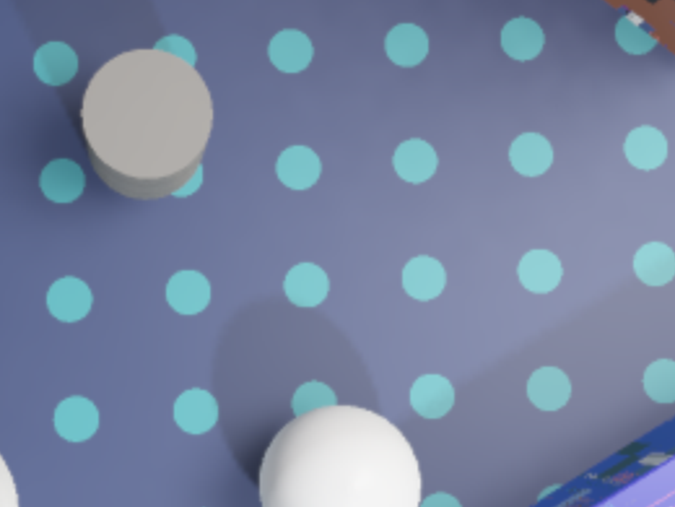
The distance from the camera to the ball at column 338, row 484 is 49.0 centimeters.
The cylinder at column 146, row 123 appears at a camera distance of 49.4 centimeters.
Along the camera's viewing axis, the point at column 588, row 149 is 57.2 centimeters out.
In camera coordinates, the point at column 398, row 14 has a depth of 56.7 centimeters.
